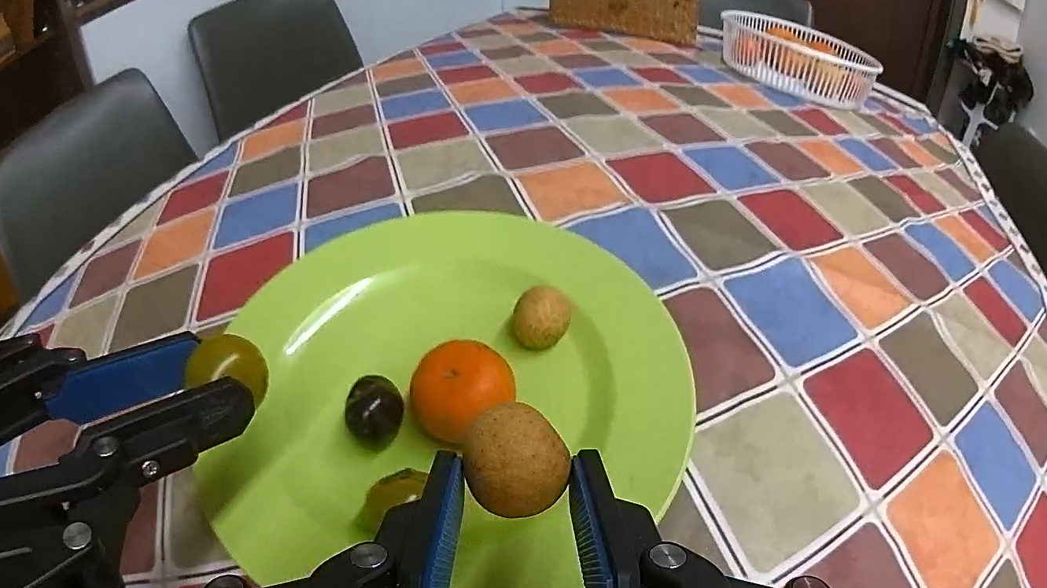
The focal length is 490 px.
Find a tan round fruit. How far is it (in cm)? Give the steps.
Pixel: (515, 453)
Edges: (479, 416), (547, 507)
Size in pixels = √((547 − 479)² + (507 − 416)²) = 114 px
Physical size ≈ 2.8 cm
Distance from the camera = focal length × physical size / size in pixels = 490 × 2.8 / 114 = 12.0 cm
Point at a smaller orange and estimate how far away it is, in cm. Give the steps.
Pixel: (462, 379)
Edges: (416, 416), (499, 355)
Size in pixels = √((499 − 416)² + (416 − 355)²) = 103 px
Physical size ≈ 3.9 cm
Distance from the camera = focal length × physical size / size in pixels = 490 × 3.9 / 103 = 18.6 cm
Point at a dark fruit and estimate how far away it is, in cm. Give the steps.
Pixel: (375, 403)
Edges: (359, 440), (389, 380)
Size in pixels = √((389 − 359)² + (440 − 380)²) = 67 px
Physical size ≈ 2.6 cm
Distance from the camera = focal length × physical size / size in pixels = 490 × 2.6 / 67 = 19.0 cm
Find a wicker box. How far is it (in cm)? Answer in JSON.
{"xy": [655, 9], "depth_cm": 63.1}
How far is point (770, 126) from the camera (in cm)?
42.9
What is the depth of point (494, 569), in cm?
14.7
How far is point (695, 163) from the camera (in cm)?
35.9
